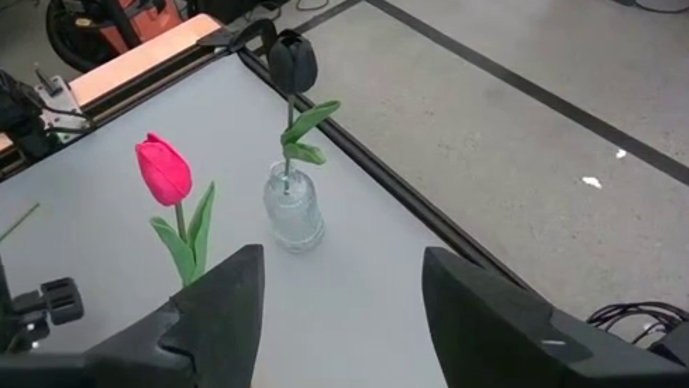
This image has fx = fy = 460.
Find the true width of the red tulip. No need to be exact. 26 mm
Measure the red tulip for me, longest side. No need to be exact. 43 mm
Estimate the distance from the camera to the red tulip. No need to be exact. 277 mm
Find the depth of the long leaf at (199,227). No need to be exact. 312 mm
